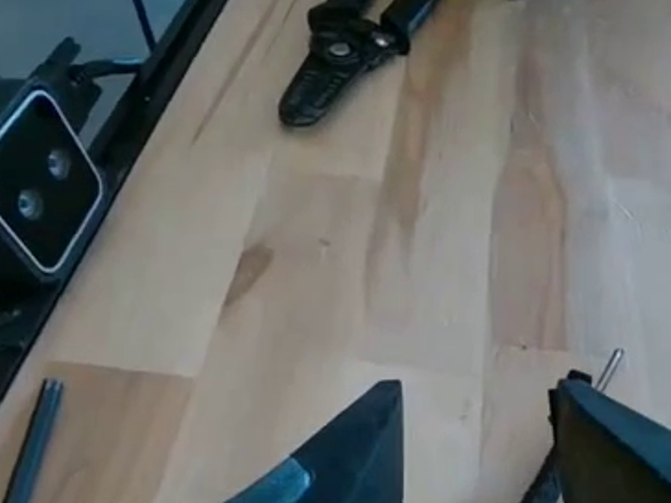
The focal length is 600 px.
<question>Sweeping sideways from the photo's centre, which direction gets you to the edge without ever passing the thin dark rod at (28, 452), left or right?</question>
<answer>right</answer>
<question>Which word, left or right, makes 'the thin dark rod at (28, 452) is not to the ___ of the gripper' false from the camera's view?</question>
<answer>left</answer>
